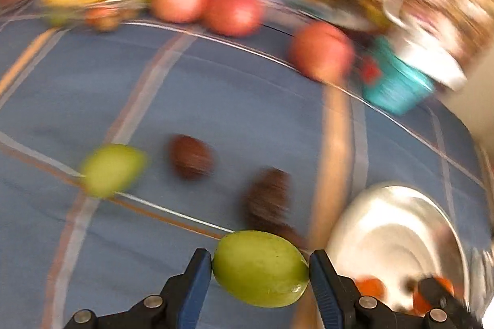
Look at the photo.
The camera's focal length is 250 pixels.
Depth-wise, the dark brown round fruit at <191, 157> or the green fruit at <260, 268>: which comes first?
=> The green fruit
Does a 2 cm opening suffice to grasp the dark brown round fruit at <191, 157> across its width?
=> No
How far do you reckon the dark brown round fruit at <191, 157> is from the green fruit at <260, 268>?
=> About 10.8 cm
